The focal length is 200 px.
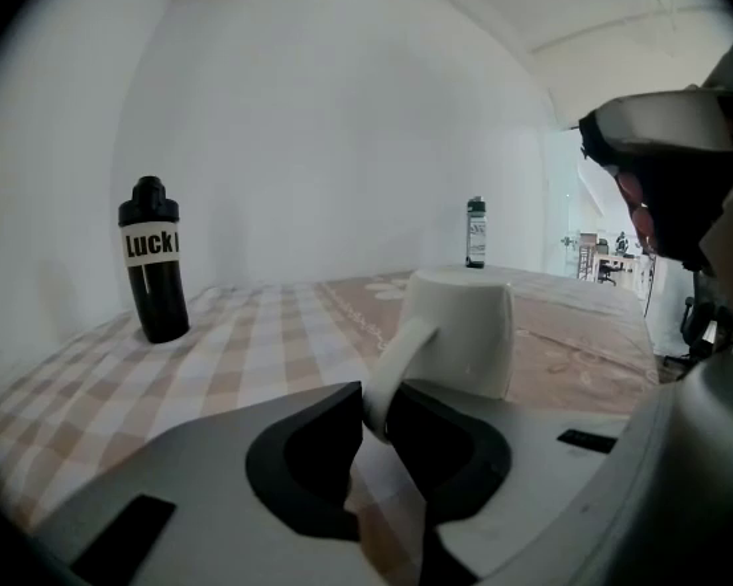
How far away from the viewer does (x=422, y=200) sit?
0.633 meters

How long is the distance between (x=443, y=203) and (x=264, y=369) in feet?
2.449

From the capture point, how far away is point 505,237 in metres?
0.886

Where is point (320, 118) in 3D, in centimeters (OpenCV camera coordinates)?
(-13.8, -48.8, 44.2)

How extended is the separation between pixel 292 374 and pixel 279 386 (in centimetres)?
1.8

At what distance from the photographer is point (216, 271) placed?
0.444 m

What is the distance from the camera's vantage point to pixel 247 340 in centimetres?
23.6

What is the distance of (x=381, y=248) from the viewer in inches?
24.07

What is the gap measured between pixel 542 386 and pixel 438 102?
3.112 feet

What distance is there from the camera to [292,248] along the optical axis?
508mm

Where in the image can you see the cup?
[464, 329]

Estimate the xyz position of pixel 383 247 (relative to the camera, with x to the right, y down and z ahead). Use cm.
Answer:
(5.4, -14.4, 61.4)

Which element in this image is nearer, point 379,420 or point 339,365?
point 379,420

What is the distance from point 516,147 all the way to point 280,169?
1256 millimetres

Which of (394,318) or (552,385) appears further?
(394,318)

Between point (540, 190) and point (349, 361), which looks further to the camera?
point (540, 190)

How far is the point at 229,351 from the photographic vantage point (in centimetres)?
20.7

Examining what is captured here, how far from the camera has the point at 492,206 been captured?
0.793 metres
